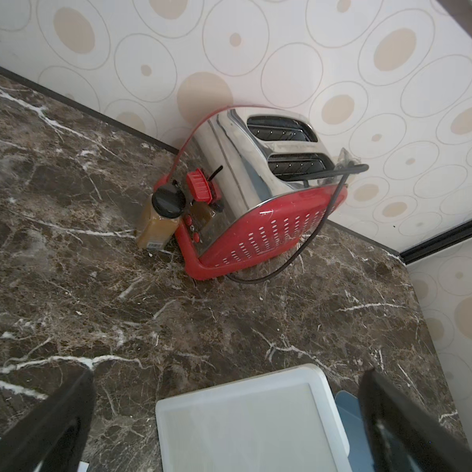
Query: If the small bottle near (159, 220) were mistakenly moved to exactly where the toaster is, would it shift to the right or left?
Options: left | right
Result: right
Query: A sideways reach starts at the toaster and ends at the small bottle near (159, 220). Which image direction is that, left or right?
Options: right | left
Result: left
